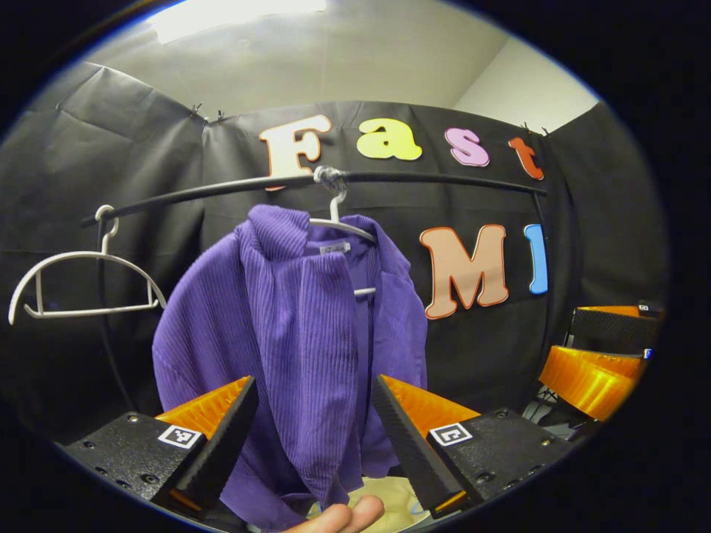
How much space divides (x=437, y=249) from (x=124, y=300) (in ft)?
2.756

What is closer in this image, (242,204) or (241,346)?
(241,346)

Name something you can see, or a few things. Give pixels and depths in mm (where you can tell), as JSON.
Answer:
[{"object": "purple ribbed jacket", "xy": [301, 333], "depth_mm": 164}, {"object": "empty white hanger", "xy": [79, 284]}, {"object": "pale yellow hamper", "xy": [386, 492]}, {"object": "black rail", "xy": [434, 180], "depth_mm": 336}]

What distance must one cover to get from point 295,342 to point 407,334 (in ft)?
0.587

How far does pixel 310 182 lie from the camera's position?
0.293 metres

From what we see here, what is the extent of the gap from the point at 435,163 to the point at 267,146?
618 millimetres

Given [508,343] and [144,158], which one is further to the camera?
[508,343]

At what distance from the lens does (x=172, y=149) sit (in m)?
0.520

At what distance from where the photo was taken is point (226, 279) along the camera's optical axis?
161mm

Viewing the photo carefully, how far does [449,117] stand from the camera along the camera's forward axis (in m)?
0.797

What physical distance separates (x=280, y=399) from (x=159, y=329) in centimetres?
10.9

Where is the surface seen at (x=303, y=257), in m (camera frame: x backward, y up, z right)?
(-0.175, 0.007, -0.039)

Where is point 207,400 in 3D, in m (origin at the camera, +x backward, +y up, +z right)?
(-0.090, -0.084, -0.077)

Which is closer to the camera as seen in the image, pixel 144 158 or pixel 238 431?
pixel 238 431

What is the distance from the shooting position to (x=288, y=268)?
0.176 meters

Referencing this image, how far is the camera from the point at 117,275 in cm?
32.4

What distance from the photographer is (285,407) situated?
0.149 meters

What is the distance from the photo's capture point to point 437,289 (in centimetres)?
67.1
